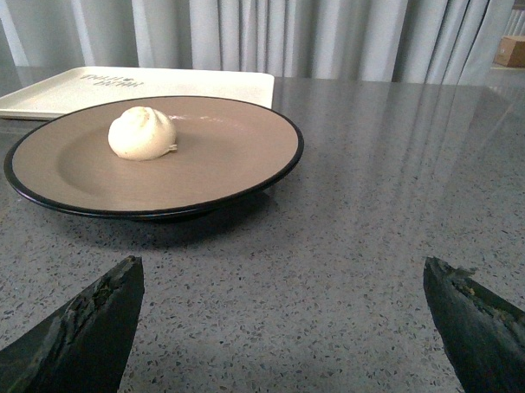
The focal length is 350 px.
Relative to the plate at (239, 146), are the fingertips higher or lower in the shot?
lower
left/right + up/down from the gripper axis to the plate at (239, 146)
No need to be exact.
left by 0.02 m; down by 0.06 m
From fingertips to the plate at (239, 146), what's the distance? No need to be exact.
approximately 0.23 m
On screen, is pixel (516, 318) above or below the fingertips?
below
